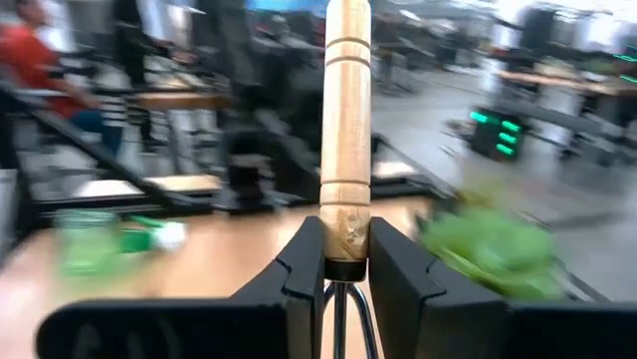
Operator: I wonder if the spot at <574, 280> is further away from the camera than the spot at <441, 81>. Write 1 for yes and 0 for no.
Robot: 0
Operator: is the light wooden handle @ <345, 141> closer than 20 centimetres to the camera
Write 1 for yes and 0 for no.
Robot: 1
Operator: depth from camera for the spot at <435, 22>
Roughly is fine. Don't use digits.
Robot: Four hundred eighty centimetres.
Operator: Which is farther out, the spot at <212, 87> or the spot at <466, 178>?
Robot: The spot at <466, 178>.
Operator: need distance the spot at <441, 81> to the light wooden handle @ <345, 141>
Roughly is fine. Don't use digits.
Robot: Five hundred fifty-six centimetres.
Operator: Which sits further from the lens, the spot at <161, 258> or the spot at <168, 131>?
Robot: The spot at <168, 131>.
